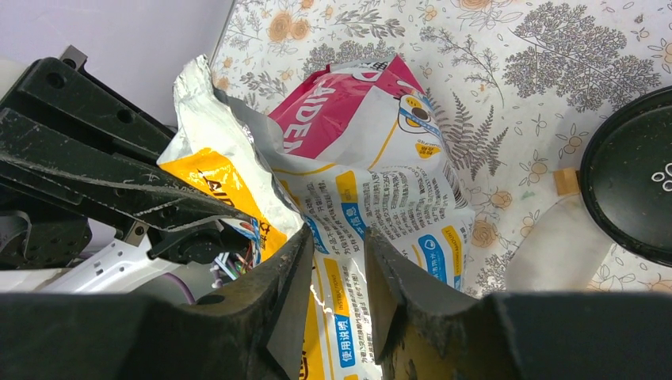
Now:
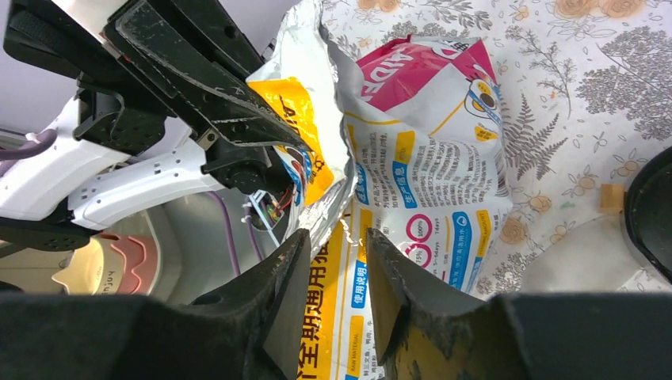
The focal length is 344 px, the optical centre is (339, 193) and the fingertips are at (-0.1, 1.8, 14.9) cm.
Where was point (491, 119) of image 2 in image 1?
[429, 133]
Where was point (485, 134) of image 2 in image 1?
[427, 150]
